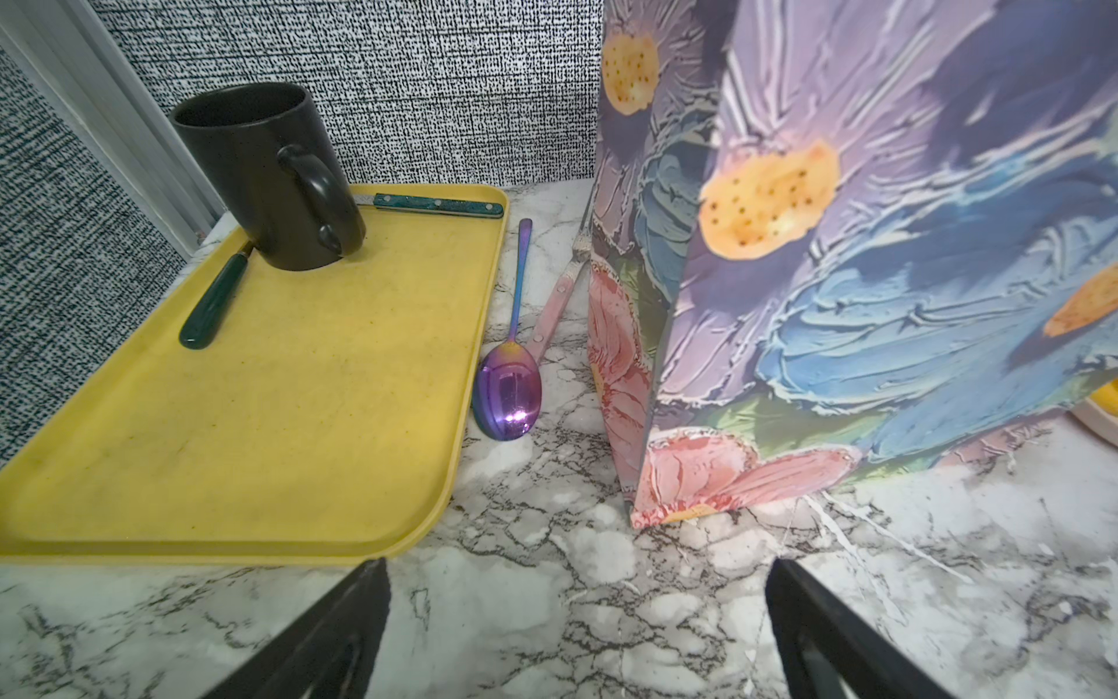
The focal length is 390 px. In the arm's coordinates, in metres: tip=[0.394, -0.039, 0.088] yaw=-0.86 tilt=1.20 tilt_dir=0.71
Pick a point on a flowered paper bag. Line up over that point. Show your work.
Flowered paper bag: at (856, 219)
Going straight down, the gripper lands at: (571, 638)
Gap right in the picture: about 0.060 m
Gap up in the picture: about 0.048 m
Picture right, in the arm's axes = (cos(yaw), sin(yaw)) = (cos(-0.86), sin(-0.86)) = (0.652, -0.758)
Picture up, in the arm's axes = (-sin(yaw), cos(yaw)) = (0.758, 0.652)
Move = gap right * picture right + gap up * picture up = 0.060 * (0.652, -0.758) + 0.048 * (0.758, 0.652) = (0.076, -0.014) m
Goal = tip + move = (0.394, -0.039) + (0.076, -0.014) = (0.470, -0.053) m
Distance to move = sqrt(0.076^2 + (-0.014)^2) = 0.077 m
Lined up before moving (within 0.02 m)? 0.077 >= 0.02, so no
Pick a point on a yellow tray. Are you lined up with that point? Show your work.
Yellow tray: at (273, 447)
Going straight down, the gripper lands at: (571, 638)
Gap right in the picture: about -0.158 m
Gap up in the picture: about 0.079 m
Picture right, in the arm's axes = (cos(yaw), sin(yaw)) = (cos(-0.86), sin(-0.86)) = (0.652, -0.758)
Picture up, in the arm's axes = (-sin(yaw), cos(yaw)) = (0.758, 0.652)
Move = gap right * picture right + gap up * picture up = -0.158 * (0.652, -0.758) + 0.079 * (0.758, 0.652) = (-0.043, 0.171) m
Goal = tip + move = (0.394, -0.039) + (-0.043, 0.171) = (0.351, 0.132) m
Distance to move = sqrt((-0.043)^2 + 0.171^2) = 0.176 m
Lined up (within 0.02 m)? 0.176 >= 0.02, so no
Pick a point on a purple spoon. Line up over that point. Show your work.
Purple spoon: at (506, 382)
Going straight down, the gripper lands at: (571, 638)
Gap right in the picture: about -0.035 m
Gap up in the picture: about 0.108 m
Picture right, in the arm's axes = (cos(yaw), sin(yaw)) = (cos(-0.86), sin(-0.86)) = (0.652, -0.758)
Picture up, in the arm's axes = (-sin(yaw), cos(yaw)) = (0.758, 0.652)
Move = gap right * picture right + gap up * picture up = -0.035 * (0.652, -0.758) + 0.108 * (0.758, 0.652) = (0.059, 0.097) m
Goal = tip + move = (0.394, -0.039) + (0.059, 0.097) = (0.453, 0.058) m
Distance to move = sqrt(0.059^2 + 0.097^2) = 0.114 m
Lined up before moving (within 0.02 m)? 0.114 >= 0.02, so no
